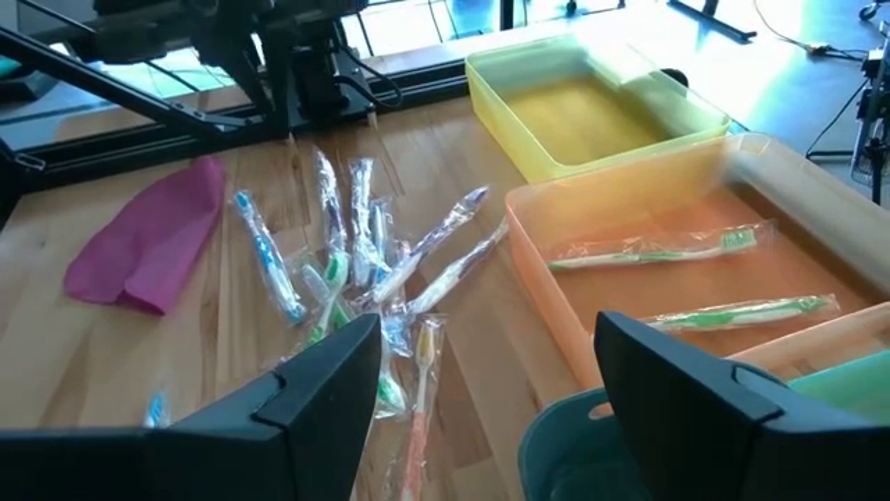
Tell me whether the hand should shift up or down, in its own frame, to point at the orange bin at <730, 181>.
It's down.
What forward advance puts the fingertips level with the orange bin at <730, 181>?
33.3 centimeters ahead.
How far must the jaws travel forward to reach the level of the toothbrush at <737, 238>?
Approximately 26.7 centimeters.
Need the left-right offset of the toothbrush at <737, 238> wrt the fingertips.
I'd say 23.2 centimeters to the right.
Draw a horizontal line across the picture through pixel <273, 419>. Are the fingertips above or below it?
In the picture, the fingertips are above pixel <273, 419>.
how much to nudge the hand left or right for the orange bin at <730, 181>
Should be 25.6 centimeters to the right.
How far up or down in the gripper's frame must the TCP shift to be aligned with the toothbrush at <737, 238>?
The gripper should go 7.0 centimeters down.
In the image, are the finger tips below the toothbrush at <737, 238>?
Yes.
